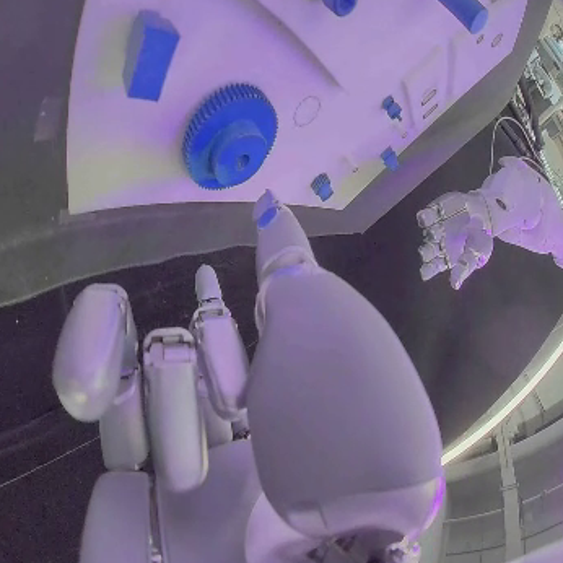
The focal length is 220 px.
**If a detector's box slid from the blue toothed gear onto the blue block at pixel (139, 83) by mistake, did it slide left or right?**
left

**In the picture, if the blue block at pixel (139, 83) slid a little to the left, would the sideways gap between the blue block at pixel (139, 83) and the blue toothed gear widen?**
yes

**Is it false that the blue toothed gear is closer to the camera than the blue block at pixel (139, 83)?**
yes

